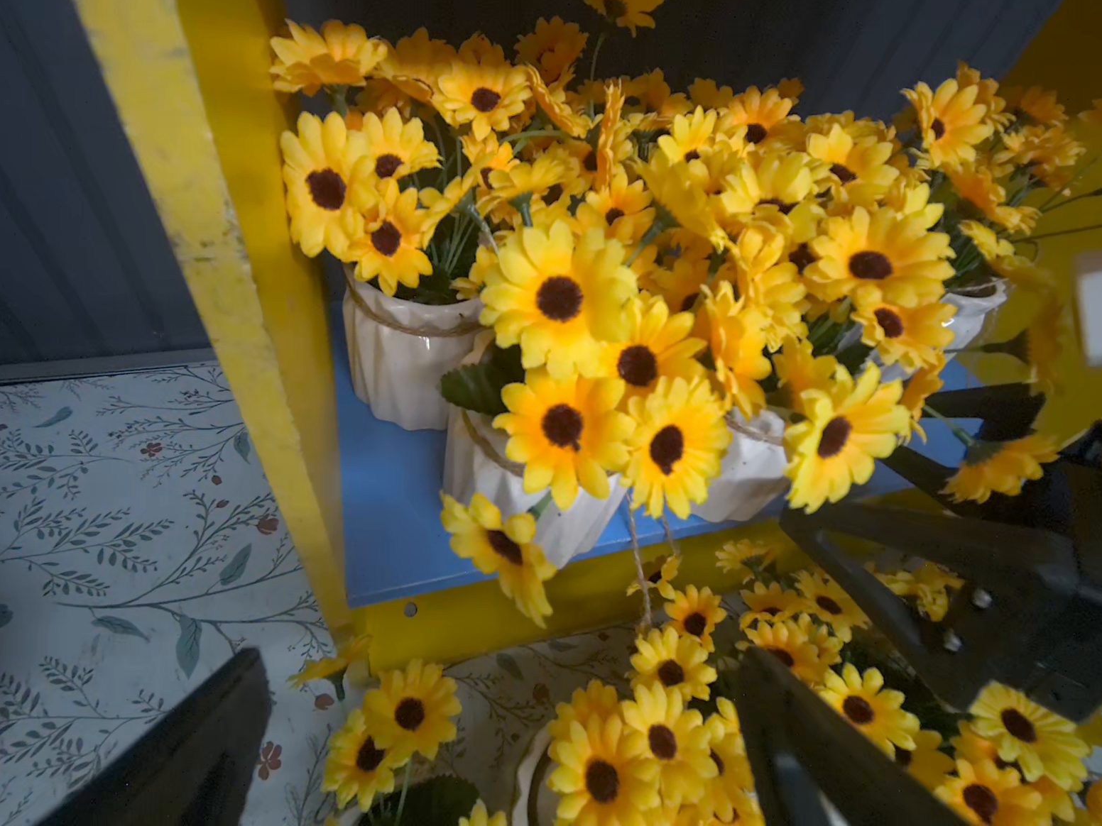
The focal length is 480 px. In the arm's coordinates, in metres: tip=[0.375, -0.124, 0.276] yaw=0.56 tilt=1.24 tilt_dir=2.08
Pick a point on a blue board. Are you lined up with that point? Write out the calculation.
Blue board: pixel (402, 561)
Where the gripper would land, going straight down: (449, 794)
Gap right in the picture ≈ -0.031 m
Gap up in the picture ≈ 0.077 m
Picture right, in the arm's axes = (cos(yaw), sin(yaw)) = (cos(0.56), sin(0.56)) = (0.847, 0.531)
Picture up, in the arm's axes = (-sin(yaw), cos(yaw)) = (-0.531, 0.847)
Move = gap right * picture right + gap up * picture up = -0.031 * (0.847, 0.531) + 0.077 * (-0.531, 0.847) = (-0.067, 0.049) m
New position = tip + move = (0.375, -0.124) + (-0.067, 0.049) = (0.308, -0.075) m
Distance to move = sqrt((-0.067)^2 + 0.049^2) = 0.083 m
Lined up (within 0.02 m)? 0.083 >= 0.02, so no
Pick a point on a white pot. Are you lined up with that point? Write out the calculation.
White pot: pixel (402, 362)
Where the gripper would land, going straight down: (449, 794)
Gap right in the picture ≈ -0.041 m
Gap up in the picture ≈ 0.150 m
Picture right, in the arm's axes = (cos(yaw), sin(yaw)) = (cos(0.56), sin(0.56)) = (0.847, 0.531)
Picture up, in the arm's axes = (-sin(yaw), cos(yaw)) = (-0.531, 0.847)
Move = gap right * picture right + gap up * picture up = -0.041 * (0.847, 0.531) + 0.150 * (-0.531, 0.847) = (-0.114, 0.105) m
New position = tip + move = (0.375, -0.124) + (-0.114, 0.105) = (0.261, -0.019) m
Distance to move = sqrt((-0.114)^2 + 0.105^2) = 0.155 m
Lined up (within 0.02 m)? 0.155 >= 0.02, so no
